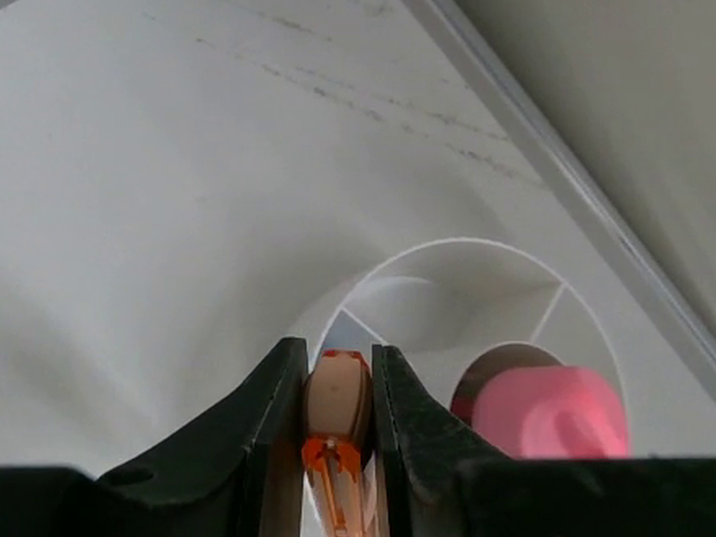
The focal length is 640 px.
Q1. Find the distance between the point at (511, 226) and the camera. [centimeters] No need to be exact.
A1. 39

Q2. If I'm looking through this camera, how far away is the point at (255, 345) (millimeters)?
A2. 315

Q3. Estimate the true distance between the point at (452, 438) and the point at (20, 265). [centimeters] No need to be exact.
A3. 26

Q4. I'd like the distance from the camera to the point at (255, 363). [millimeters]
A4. 314

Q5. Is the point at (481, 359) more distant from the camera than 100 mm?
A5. yes

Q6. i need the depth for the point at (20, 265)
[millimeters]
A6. 283

